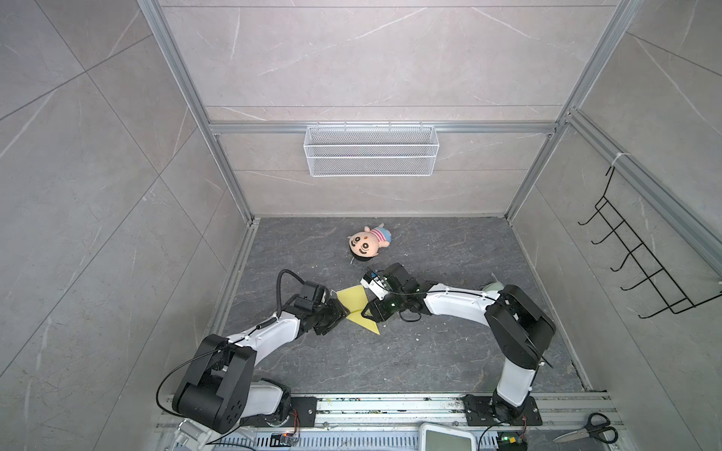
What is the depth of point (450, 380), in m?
0.804
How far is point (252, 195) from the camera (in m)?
1.193
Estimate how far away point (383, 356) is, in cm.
84.9
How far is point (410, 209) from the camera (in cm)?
125.8
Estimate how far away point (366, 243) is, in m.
1.028
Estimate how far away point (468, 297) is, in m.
0.573
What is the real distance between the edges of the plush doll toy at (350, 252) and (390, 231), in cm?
18.3
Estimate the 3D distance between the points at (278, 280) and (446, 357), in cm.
55.9
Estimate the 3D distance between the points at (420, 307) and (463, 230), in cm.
62.4
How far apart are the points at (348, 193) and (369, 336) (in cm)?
59.6
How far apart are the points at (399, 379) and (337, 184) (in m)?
0.759
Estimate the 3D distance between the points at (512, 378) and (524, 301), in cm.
19.1
